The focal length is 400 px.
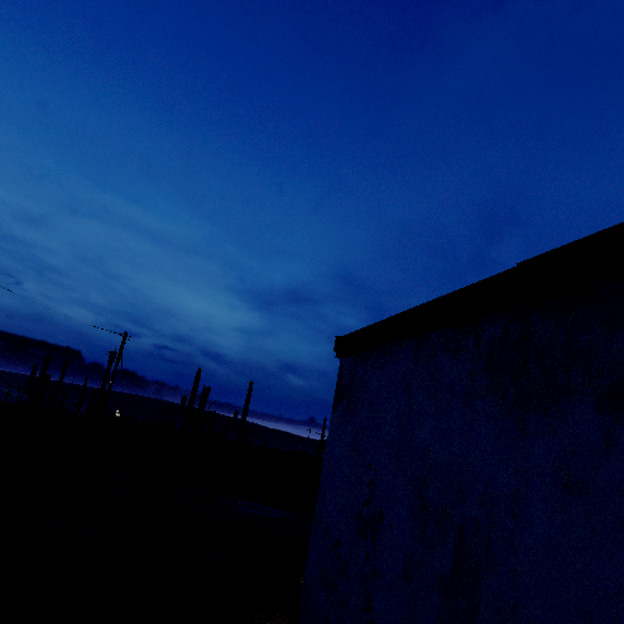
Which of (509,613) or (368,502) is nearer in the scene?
(509,613)

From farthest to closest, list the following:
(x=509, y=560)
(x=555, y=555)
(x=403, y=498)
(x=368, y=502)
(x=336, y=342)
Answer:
(x=336, y=342)
(x=368, y=502)
(x=403, y=498)
(x=509, y=560)
(x=555, y=555)

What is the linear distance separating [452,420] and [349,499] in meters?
1.72

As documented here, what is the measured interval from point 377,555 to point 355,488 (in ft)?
2.44

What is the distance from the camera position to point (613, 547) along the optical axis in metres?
1.81

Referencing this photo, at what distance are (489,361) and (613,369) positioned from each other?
863 millimetres

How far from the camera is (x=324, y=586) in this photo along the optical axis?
409cm

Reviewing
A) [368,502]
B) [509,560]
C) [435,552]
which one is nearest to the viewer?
[509,560]

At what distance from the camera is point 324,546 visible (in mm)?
4340

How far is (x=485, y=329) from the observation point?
3.04 m

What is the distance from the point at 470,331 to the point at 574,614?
186 cm

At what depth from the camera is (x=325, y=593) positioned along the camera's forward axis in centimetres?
403

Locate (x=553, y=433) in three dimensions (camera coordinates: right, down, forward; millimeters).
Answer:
(1393, 710, 2265)

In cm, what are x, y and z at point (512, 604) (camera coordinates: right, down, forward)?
(114, 167, 216)

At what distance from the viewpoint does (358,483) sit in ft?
13.3

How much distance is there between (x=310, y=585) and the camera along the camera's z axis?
4375 millimetres

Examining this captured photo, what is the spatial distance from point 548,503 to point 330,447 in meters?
3.03

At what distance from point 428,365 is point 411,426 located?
1.84 ft

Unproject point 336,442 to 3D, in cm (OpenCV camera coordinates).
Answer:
(32, 161, 479)

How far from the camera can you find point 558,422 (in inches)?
89.0

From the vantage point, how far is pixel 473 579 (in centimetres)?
244

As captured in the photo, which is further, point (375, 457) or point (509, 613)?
point (375, 457)

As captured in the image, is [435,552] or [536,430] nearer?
[536,430]
